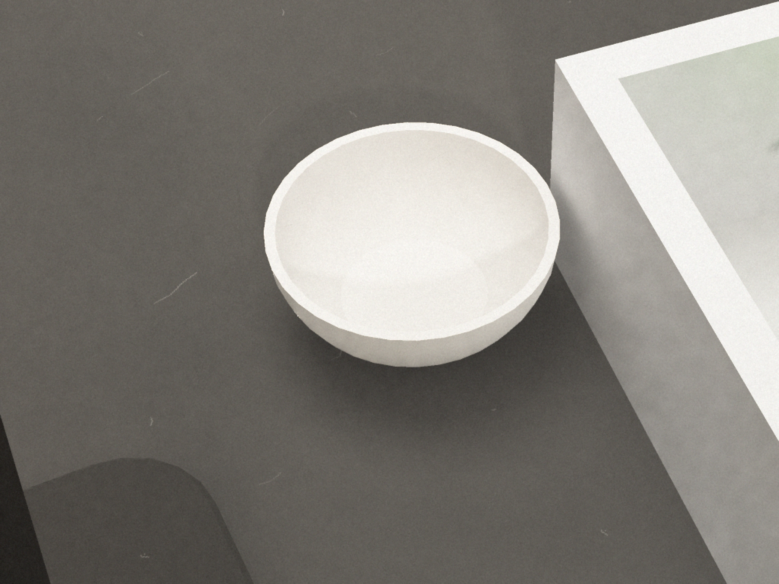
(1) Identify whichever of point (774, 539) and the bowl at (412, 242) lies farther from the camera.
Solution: The bowl at (412, 242)
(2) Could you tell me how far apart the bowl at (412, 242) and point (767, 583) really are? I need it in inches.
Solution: 6.3 inches
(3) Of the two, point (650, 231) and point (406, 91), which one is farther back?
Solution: Point (406, 91)
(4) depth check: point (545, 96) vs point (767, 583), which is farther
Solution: Point (545, 96)
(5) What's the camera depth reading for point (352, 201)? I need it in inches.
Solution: 23.1 inches
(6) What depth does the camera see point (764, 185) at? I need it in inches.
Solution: 23.0 inches
